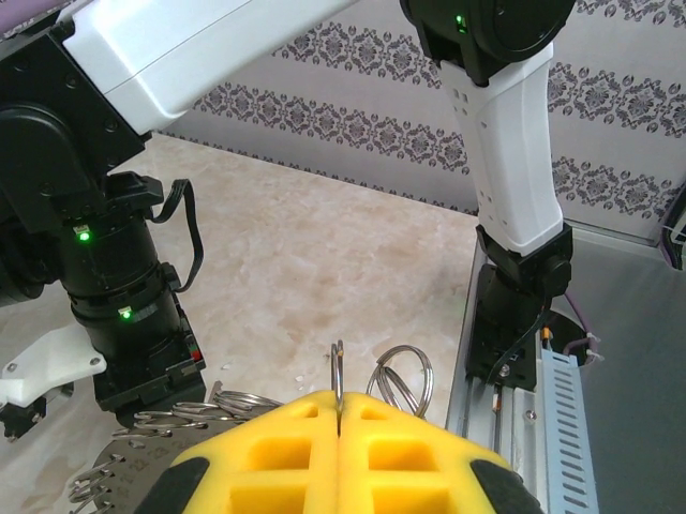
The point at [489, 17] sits 21.7 cm from the camera.
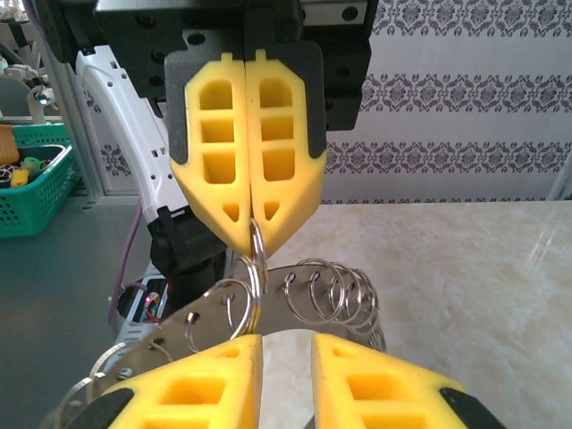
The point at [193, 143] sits 11.2 cm from the camera.
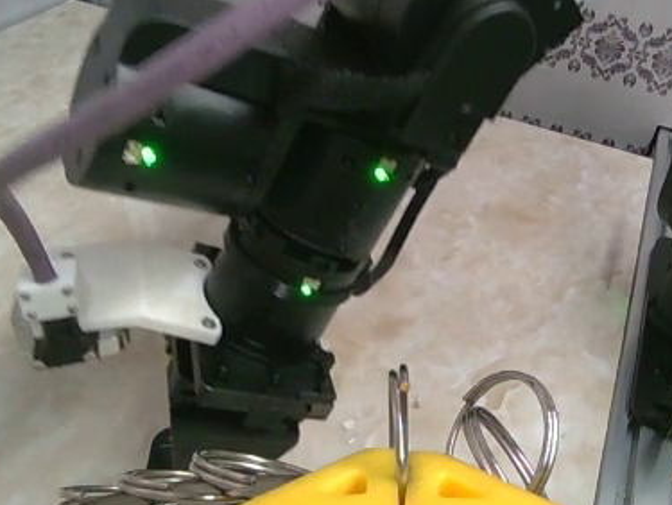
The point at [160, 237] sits 53.9 cm from the camera.
